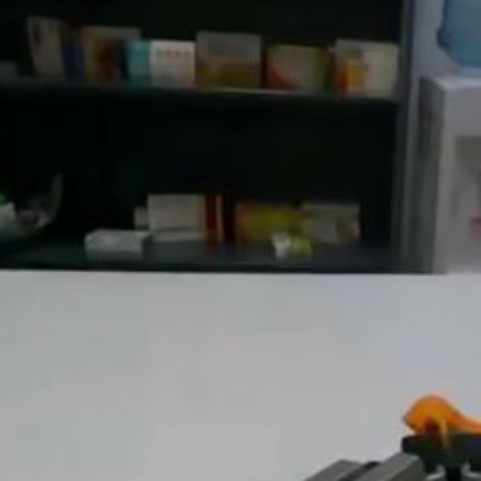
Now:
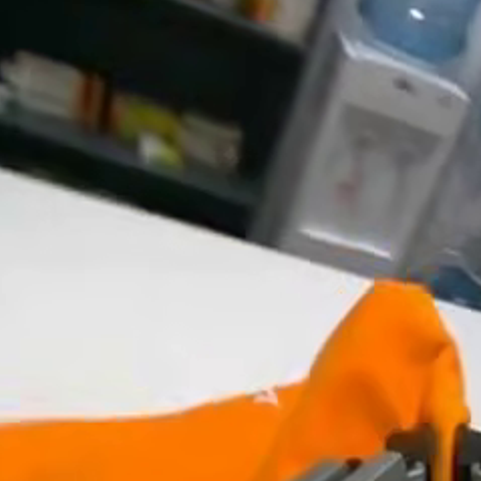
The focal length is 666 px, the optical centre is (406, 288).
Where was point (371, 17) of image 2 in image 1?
[454, 47]
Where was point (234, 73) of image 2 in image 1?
[335, 150]
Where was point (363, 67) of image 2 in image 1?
[463, 96]
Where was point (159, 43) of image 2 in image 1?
[261, 145]
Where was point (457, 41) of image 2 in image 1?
out of view
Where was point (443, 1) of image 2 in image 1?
out of view
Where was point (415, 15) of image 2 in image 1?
out of view
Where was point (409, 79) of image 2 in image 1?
out of view
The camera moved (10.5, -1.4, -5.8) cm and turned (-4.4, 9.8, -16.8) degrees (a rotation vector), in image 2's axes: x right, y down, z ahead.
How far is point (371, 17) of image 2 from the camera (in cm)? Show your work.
Same point in image 1: (454, 47)
Lens distortion: small
Without the rotation = (454, 47) rotated by (4.4, -9.8, 16.8) degrees = (418, -2)
Shift in x = 418 - 371 = 47 px
Pixels from centre = 418 - 406 = 12 px
Depth = (focal length * move right - pixels from centre * move ahead) / shift = (666 * 10.5 - 12 * (-5.8)) / 47 = (6993 - (-69.6)) / 47 = 7062.6 / 47 = 150.3 cm
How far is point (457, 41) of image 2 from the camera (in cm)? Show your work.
Same point in image 1: out of view, so can't triangulate
Estimated depth ~ 152.4 cm
